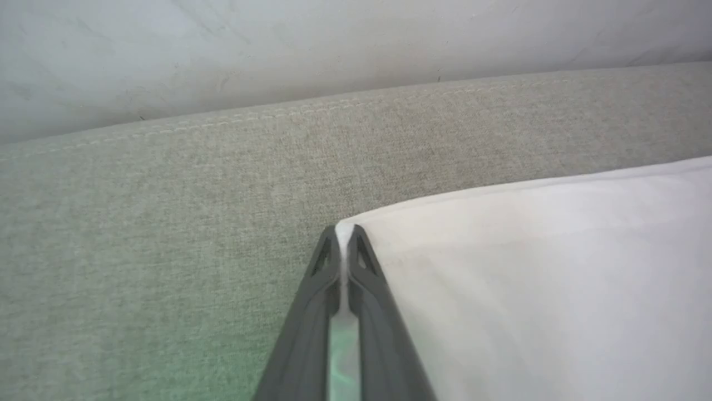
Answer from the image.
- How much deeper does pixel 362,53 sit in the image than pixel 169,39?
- Around 1.6 inches, I think.
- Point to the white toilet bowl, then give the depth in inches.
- I can't answer that: there isn't a white toilet bowl in the photo.
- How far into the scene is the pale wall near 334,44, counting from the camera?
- Roughly 7.7 inches.
